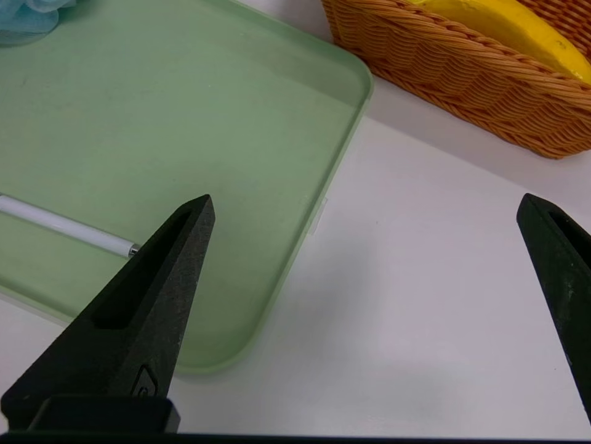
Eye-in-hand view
Input: distance camera the tray seen at 179,155
I need it in cm.
Output: About 27.8 cm.
Input: How far apart are the spot at 315,208 and the tray seen at 179,155 in real space, point to point? I need it in cm.
Output: About 9.9 cm.
Input: So how far away from us is the spot at 492,68 in this picture? I need it in cm.
Output: About 24.4 cm.
Input: From the camera, how far is the spot at 337,271? I need it in cm.
Output: About 25.7 cm.
Input: Which is the more distant of the spot at 287,144 and the spot at 325,23?
Output: The spot at 325,23.
